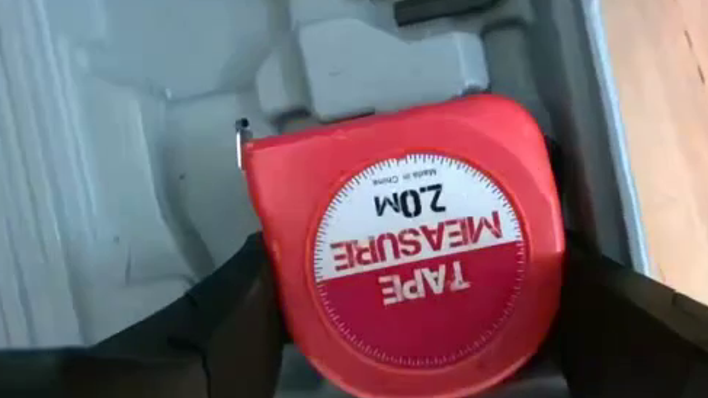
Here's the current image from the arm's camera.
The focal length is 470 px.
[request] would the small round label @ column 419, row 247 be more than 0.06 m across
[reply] No.
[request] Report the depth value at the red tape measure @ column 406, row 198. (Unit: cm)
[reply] It's 8.1 cm away.
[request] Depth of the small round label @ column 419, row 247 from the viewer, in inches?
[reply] Somewhere near 3.2 in.
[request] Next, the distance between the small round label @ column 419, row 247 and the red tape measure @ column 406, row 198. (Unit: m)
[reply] Roughly 0.009 m.
